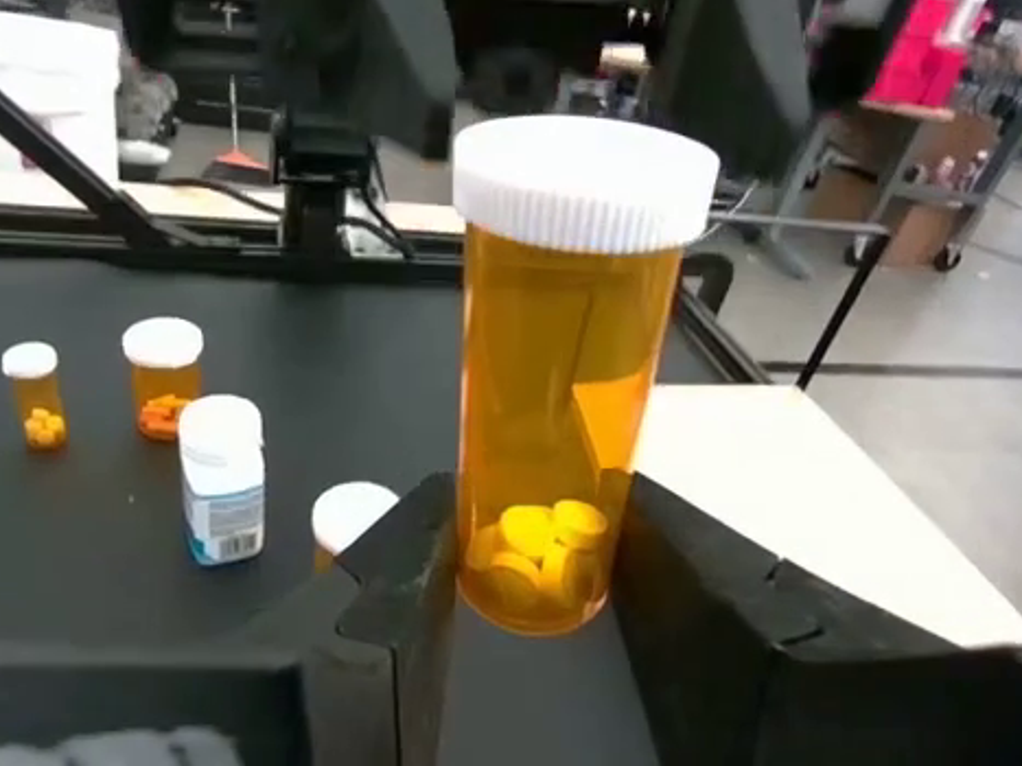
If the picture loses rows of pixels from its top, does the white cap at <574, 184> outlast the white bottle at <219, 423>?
No.

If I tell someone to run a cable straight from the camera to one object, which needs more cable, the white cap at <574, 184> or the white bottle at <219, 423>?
The white bottle.

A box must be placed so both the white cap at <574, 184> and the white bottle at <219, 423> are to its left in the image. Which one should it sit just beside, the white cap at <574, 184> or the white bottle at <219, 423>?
The white cap.

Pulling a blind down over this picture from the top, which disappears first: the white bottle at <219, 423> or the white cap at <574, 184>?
The white cap.

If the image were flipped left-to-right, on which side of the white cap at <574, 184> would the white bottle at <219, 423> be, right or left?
Right.

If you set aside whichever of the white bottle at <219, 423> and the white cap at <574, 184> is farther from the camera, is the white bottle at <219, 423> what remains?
No.

